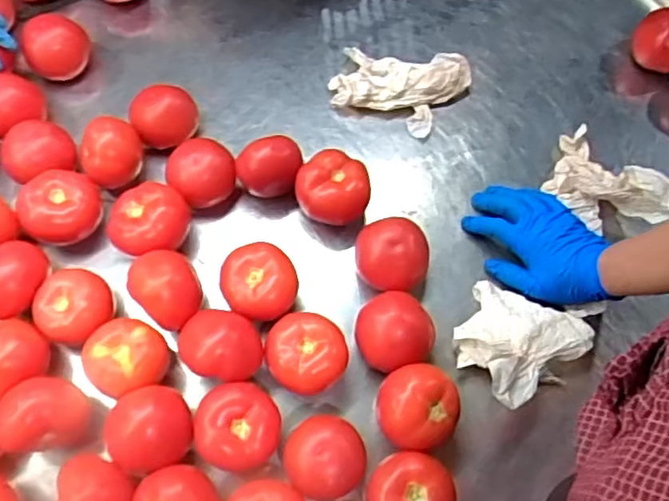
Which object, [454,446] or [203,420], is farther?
[454,446]

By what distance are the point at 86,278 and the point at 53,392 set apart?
116 mm

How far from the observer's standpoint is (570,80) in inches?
30.83

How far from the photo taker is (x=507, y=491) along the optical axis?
2.005ft

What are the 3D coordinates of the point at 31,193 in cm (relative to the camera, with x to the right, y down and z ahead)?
(-31.2, -5.9, 65.3)

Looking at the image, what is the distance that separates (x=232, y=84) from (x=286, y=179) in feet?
0.572

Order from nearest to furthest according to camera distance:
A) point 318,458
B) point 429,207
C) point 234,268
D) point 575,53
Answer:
point 318,458 < point 234,268 < point 429,207 < point 575,53

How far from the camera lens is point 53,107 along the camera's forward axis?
2.567 ft

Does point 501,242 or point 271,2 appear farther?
point 271,2

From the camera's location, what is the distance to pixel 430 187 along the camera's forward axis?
0.731m

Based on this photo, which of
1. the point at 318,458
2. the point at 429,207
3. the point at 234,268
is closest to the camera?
the point at 318,458

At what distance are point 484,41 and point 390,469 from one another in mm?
536

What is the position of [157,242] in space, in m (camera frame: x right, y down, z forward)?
(-0.181, -0.009, 0.650)

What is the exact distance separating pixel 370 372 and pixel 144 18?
21.13 inches

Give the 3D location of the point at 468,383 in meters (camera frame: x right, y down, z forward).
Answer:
(0.140, 0.139, 0.663)

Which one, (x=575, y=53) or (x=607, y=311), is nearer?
(x=607, y=311)

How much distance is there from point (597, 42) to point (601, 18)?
3.6cm

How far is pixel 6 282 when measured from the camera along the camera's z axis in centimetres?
61.6

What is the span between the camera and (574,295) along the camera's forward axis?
64.1 cm

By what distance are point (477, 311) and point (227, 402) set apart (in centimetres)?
27.0

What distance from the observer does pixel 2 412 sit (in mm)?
571

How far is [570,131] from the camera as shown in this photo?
75.4 cm

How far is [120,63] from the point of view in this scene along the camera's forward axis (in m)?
0.787
